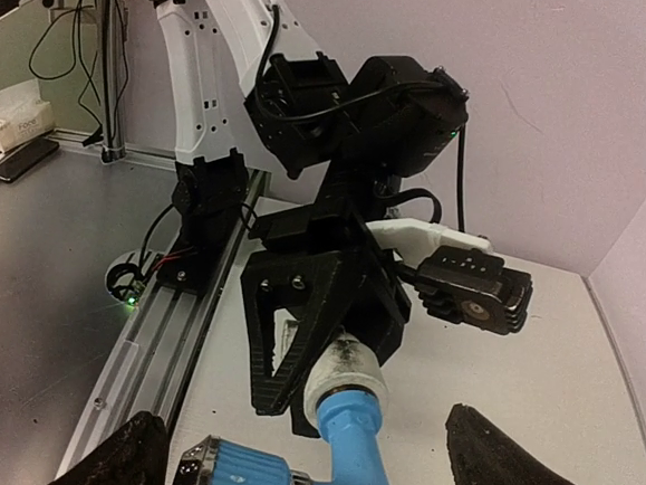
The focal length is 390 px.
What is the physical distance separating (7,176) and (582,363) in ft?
3.571

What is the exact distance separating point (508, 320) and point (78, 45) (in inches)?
30.72

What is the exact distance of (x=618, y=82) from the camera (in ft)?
1.586

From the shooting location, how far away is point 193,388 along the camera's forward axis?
0.390m

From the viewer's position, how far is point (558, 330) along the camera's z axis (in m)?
0.582

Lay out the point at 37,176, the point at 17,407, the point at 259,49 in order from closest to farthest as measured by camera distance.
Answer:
the point at 259,49
the point at 17,407
the point at 37,176

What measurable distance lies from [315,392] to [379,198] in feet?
0.433

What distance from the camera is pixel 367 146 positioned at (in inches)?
9.03

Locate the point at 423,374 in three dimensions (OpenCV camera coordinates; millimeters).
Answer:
(132, 171, 470)

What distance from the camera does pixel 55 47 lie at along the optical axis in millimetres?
559

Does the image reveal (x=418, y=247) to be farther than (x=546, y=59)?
No

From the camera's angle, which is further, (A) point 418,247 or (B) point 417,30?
(B) point 417,30

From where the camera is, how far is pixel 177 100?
39.6 centimetres

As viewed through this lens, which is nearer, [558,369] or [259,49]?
[259,49]

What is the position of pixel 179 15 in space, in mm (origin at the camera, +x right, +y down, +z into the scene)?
(-150, -242, 340)

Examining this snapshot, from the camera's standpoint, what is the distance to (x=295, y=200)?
2.312 feet

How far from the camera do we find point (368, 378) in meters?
0.152

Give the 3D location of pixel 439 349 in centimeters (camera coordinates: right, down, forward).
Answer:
(16.2, 14.8, 50.7)

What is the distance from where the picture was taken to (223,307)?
19.06 inches

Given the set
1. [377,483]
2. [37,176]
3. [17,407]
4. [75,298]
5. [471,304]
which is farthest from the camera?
[37,176]

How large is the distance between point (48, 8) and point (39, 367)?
64.6cm

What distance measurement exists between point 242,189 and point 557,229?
0.613 meters

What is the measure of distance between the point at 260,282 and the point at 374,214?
8.4 centimetres
